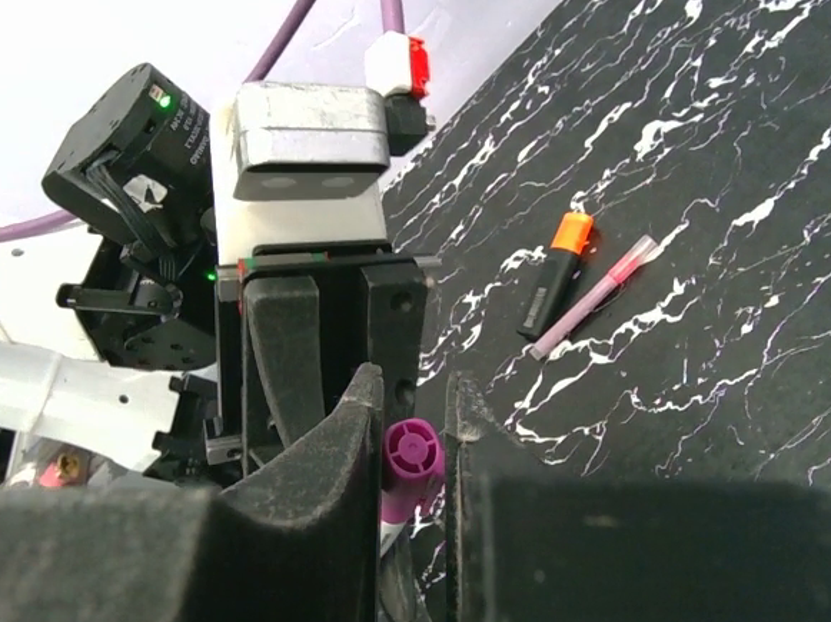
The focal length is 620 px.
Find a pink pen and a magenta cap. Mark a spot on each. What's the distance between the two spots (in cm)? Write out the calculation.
Pink pen: at (624, 268), depth ≈ 44.5 cm
Magenta cap: at (414, 453), depth ≈ 10.8 cm
Difference across the image ≈ 14.0 cm
Depth difference = 44.5 - 10.8 = 33.7 cm
Distance = √(difference across the image² + depth difference²) = √(14.0² + 33.7²) = 36.5 cm
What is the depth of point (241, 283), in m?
0.198
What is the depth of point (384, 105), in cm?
18.0
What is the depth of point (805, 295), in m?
0.364
